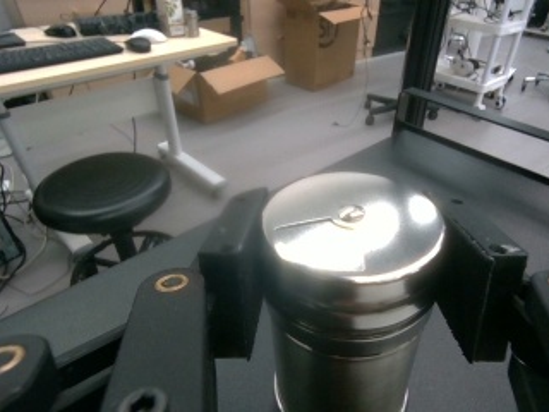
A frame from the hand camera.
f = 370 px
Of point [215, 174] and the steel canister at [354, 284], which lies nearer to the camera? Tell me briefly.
That's the steel canister at [354, 284].
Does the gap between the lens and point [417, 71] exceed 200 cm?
No
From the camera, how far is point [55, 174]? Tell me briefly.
Depth: 97.7 cm.
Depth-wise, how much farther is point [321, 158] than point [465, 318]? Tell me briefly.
It's 180.8 cm farther away.
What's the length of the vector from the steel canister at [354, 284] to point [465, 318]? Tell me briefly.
About 3.2 cm, straight-line.
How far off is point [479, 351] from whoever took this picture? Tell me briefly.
I'd estimate 7.2 cm.
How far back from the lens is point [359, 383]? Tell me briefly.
I'd say 7.4 cm.
